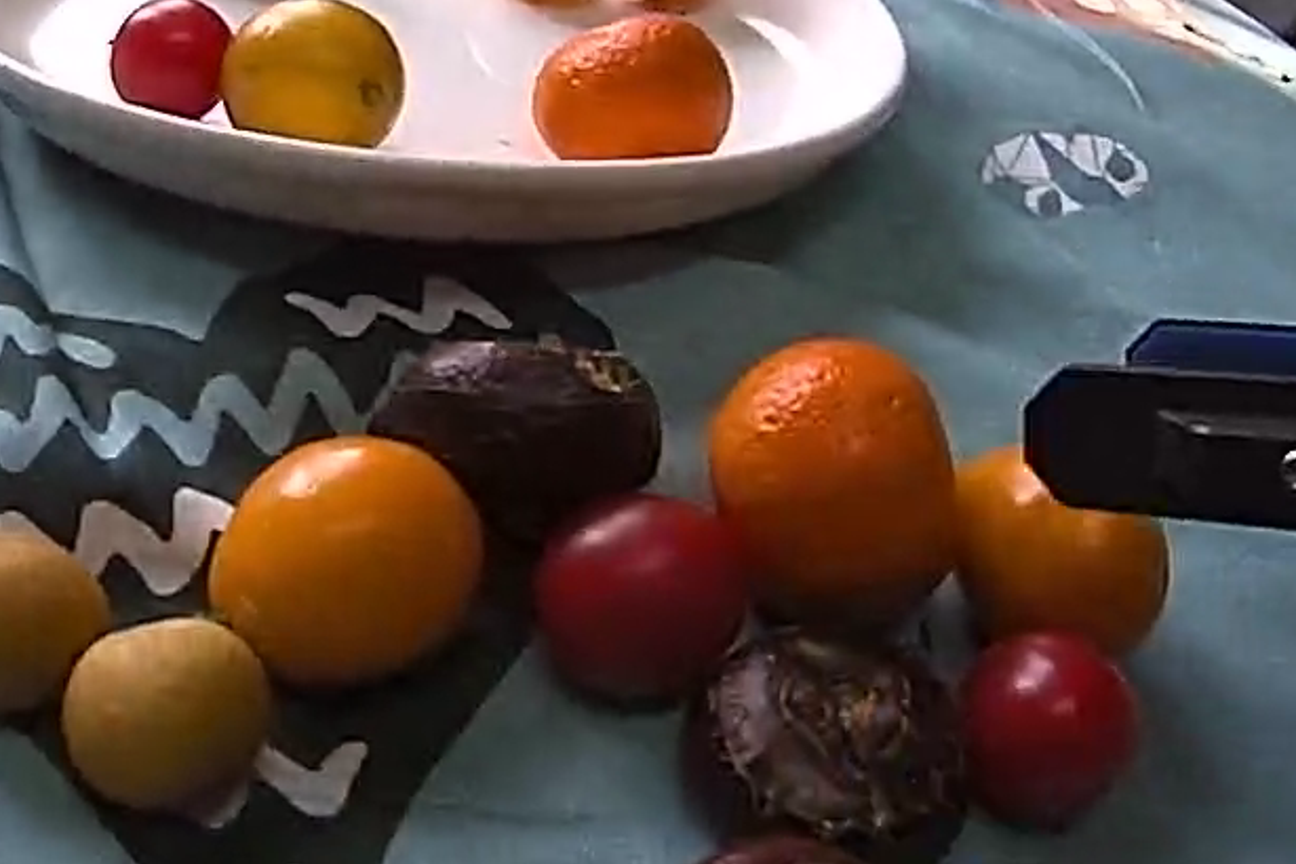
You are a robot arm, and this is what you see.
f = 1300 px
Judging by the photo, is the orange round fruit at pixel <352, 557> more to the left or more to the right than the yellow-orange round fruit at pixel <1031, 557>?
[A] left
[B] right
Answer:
[A] left
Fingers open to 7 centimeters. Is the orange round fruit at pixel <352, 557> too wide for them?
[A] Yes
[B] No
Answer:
[B] No
